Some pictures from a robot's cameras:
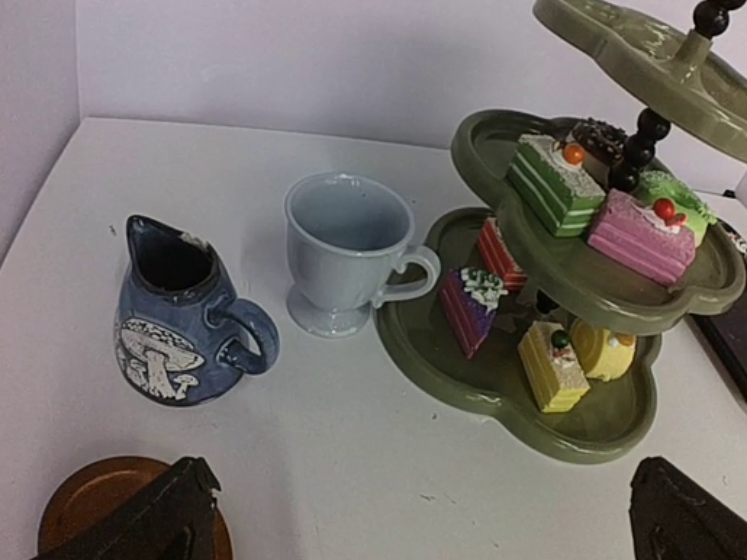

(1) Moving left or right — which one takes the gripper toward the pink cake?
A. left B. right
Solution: B. right
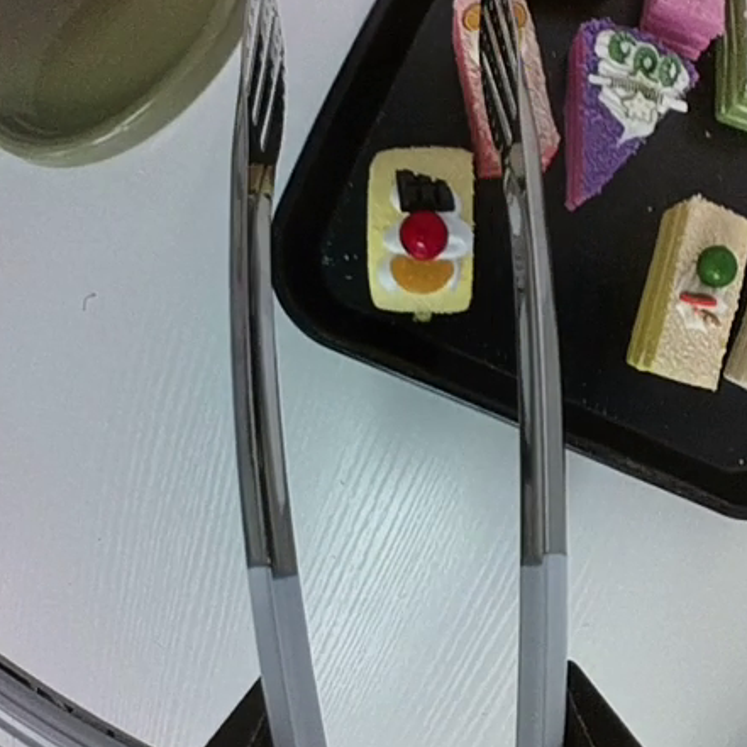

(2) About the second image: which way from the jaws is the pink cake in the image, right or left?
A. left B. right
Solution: B. right
